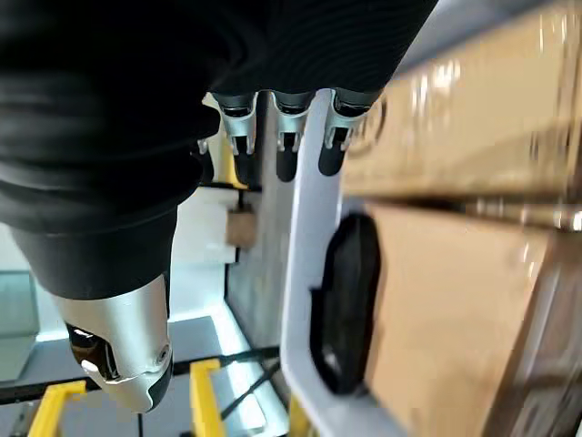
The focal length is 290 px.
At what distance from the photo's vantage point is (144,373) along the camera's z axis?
9.5 cm

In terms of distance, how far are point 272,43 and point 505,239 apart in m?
0.27

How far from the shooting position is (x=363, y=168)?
1.209 ft

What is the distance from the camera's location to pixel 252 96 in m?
0.12

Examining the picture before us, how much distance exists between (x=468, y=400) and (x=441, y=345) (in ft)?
0.17

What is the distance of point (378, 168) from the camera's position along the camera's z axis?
0.34m

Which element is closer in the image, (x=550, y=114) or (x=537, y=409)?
(x=550, y=114)

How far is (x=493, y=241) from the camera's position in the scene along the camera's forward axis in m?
0.26

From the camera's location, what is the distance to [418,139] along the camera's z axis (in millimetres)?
291

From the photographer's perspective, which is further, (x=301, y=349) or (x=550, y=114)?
(x=301, y=349)

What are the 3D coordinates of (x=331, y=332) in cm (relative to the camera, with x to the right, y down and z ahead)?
(8.5, 15.8, 45.2)

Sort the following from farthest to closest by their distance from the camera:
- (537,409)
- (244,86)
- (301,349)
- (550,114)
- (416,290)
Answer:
1. (301,349)
2. (416,290)
3. (537,409)
4. (550,114)
5. (244,86)

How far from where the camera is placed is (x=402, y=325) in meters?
0.36

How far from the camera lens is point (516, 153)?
21.5 centimetres

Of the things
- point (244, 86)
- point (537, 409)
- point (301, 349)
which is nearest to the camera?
point (244, 86)

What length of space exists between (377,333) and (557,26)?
1.166ft

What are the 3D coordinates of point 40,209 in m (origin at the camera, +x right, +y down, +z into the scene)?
(-0.043, -0.004, 0.052)

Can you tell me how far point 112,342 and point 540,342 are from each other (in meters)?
0.32

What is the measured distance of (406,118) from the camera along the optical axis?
11.95 inches

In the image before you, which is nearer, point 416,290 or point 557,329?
point 557,329

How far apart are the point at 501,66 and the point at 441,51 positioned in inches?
2.87

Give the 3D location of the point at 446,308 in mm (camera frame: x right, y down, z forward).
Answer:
(184, 82, 313)

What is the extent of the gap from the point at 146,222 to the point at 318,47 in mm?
62
